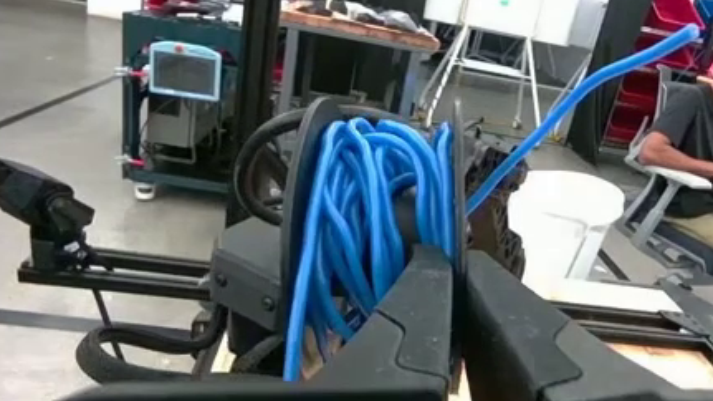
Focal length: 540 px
Relative to the camera, the point at (588,204) sits at a depth of 185cm.
The straight-line distance between the point at (167,234) and the point at (588,204) is 172cm.
As far as I can tell, the point at (361,63) is 334cm from the camera.
The distance between the lens and the point at (316,85) is 348cm.
The range from the camera to the point at (35,176) is 69cm.
For the point at (37,173) versus the point at (563,33), the deeper object is the point at (563,33).
